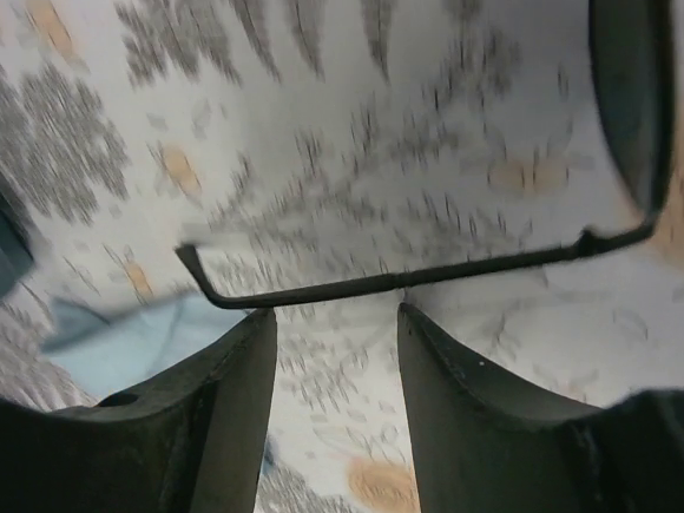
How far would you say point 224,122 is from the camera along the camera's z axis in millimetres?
141

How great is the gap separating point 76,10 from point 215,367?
0.399 feet

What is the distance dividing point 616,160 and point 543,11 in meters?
0.038

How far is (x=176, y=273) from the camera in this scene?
7.18 inches

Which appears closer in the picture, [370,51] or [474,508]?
[474,508]

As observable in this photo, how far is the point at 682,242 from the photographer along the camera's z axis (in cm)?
11.2

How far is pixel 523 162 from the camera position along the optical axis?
0.381 ft

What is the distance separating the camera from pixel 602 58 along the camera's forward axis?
100mm

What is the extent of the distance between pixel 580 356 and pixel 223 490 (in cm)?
10.8

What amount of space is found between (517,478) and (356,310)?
107mm

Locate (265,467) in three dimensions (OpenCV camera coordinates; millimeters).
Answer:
(-38, 107, 232)

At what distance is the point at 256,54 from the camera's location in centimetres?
12.6

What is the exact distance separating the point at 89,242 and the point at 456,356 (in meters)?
0.164

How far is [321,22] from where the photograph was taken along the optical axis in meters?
0.116

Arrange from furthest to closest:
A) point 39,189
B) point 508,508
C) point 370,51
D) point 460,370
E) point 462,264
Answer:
point 39,189 > point 462,264 > point 370,51 > point 460,370 > point 508,508

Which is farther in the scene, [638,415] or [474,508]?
[474,508]

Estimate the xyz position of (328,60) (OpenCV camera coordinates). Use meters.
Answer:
(-0.004, -0.051, 0.121)

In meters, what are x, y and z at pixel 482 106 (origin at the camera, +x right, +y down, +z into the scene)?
(0.034, -0.037, 0.113)

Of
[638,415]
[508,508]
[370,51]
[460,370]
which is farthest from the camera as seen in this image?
[370,51]

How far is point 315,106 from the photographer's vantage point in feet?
0.420

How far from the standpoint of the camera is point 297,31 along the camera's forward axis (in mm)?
120

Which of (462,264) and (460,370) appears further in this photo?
(462,264)

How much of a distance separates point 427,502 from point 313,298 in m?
0.079
